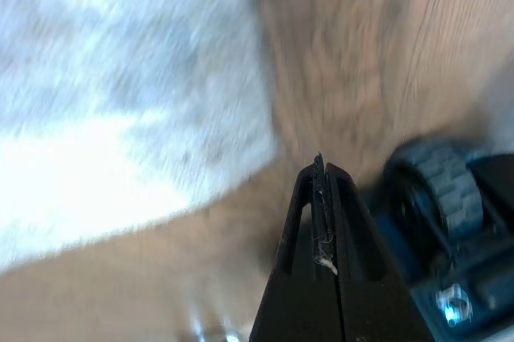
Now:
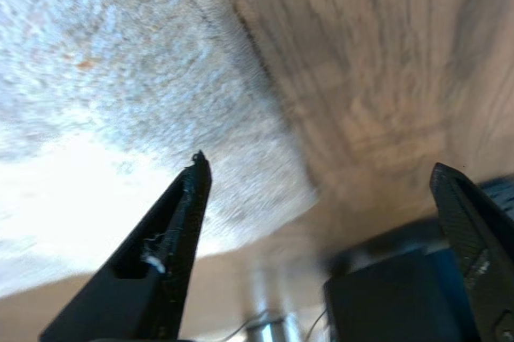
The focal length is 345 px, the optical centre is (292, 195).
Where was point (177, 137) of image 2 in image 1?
[173, 48]
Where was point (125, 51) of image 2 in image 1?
out of view
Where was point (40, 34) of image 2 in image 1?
out of view
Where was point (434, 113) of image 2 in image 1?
[373, 55]
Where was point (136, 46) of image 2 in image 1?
out of view
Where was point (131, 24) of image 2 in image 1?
out of view
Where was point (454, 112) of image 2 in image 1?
[387, 54]
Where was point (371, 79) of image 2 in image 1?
[330, 10]
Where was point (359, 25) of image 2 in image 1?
out of view
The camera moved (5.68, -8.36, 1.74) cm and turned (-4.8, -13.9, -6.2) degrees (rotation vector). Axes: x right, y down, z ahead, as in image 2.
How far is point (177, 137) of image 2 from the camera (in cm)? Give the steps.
Match in image 1: (173, 48)
Lens distortion: small
Without the rotation = (173, 48) rotated by (4.8, 13.9, 6.2) degrees = (276, 13)
Parallax in y = 13 − 137 = -124 px
Pixels from centre = 13 − 195 = -182 px
Depth = (focal length × move down − pixels from centre × move ahead) / parallax = (345 × (-8.36) − (-182) × 1.74) / (-124) = (-2884.2 − (-316.68)) / (-124) = -2567.52 / (-124) = 20.7 cm
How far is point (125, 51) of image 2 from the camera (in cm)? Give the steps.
Match in image 1: out of view, so can't triangulate
Estimated depth ≈ 14.5 cm
